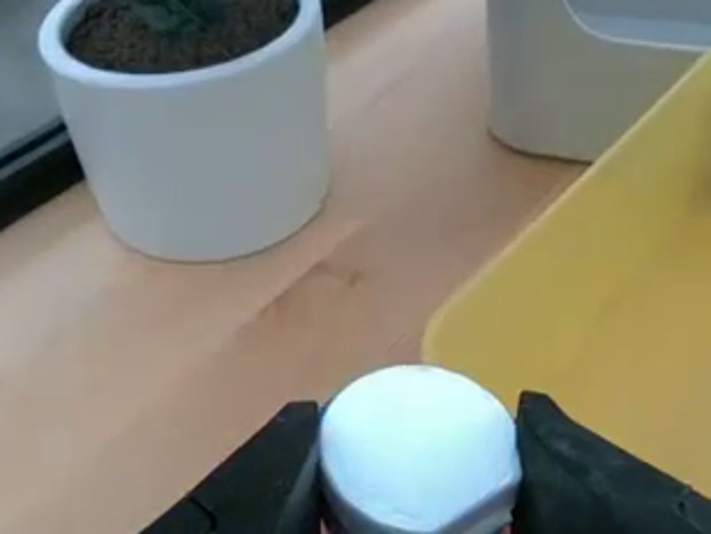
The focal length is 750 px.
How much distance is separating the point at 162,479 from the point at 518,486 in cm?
14.1

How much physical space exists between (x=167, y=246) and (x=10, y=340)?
62 mm

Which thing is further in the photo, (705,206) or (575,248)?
(705,206)

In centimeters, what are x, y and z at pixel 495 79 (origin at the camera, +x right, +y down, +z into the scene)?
(5.4, -7.3, 29.6)

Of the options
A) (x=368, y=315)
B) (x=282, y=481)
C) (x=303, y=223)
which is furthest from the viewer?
(x=303, y=223)

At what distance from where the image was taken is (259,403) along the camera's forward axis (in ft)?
0.74

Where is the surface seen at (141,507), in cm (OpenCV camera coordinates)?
(-5.9, 6.7, 20.3)

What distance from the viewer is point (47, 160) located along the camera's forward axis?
0.966 feet

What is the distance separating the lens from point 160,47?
0.24 metres

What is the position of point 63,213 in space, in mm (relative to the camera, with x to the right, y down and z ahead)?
(-116, -21, 294)

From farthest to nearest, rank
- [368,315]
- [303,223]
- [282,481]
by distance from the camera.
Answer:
[303,223], [368,315], [282,481]

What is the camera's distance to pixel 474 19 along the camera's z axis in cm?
39.5

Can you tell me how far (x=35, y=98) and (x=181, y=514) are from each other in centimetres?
231.2

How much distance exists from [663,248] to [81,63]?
20.0cm

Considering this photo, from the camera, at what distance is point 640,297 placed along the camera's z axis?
0.25m

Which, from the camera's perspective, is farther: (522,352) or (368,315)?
(368,315)

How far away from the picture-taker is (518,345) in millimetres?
200

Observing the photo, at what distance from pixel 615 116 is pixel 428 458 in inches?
8.40

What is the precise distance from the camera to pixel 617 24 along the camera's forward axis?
0.38 m

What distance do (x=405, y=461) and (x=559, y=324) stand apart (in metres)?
0.14

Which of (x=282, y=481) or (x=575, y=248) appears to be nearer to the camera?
(x=282, y=481)

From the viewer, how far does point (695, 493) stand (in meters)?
0.07

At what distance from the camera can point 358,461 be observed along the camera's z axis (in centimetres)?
9.7
